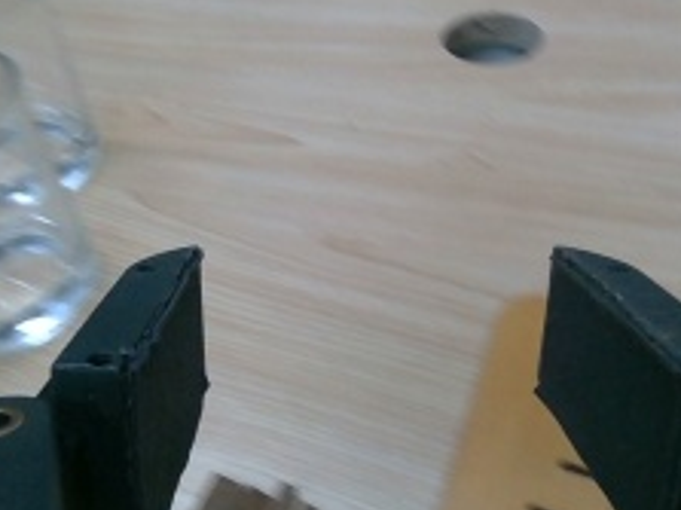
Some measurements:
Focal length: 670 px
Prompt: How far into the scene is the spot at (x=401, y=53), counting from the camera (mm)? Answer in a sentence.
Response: The spot at (x=401, y=53) is at a depth of 338 millimetres.

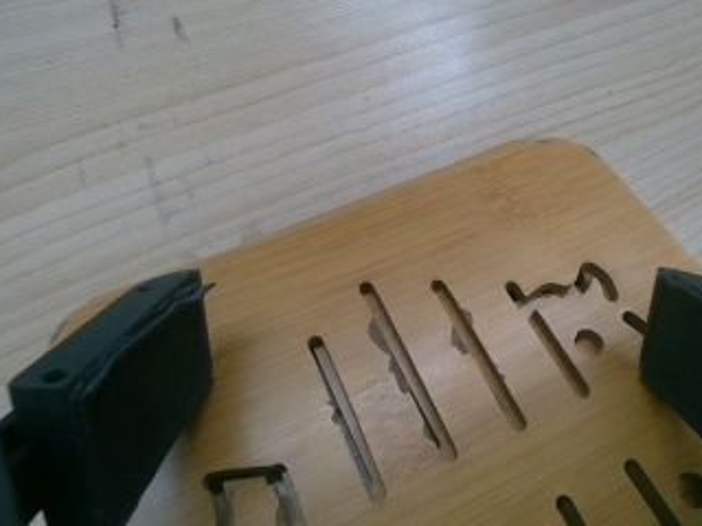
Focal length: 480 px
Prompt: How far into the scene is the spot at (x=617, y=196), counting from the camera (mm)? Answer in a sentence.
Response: The spot at (x=617, y=196) is at a depth of 119 millimetres.

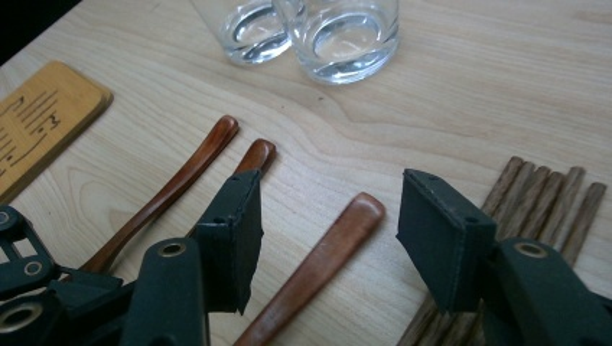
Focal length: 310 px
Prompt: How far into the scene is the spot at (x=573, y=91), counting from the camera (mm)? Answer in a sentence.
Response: The spot at (x=573, y=91) is at a depth of 142 millimetres.

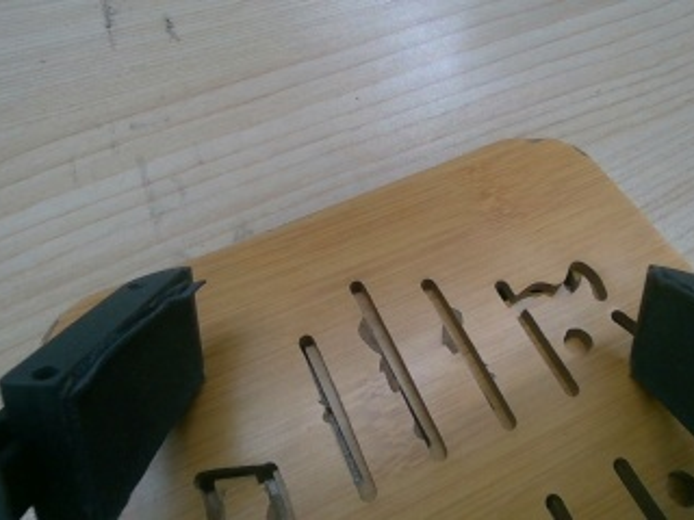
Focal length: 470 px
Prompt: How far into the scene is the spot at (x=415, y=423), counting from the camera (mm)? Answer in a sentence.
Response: The spot at (x=415, y=423) is at a depth of 95 millimetres.

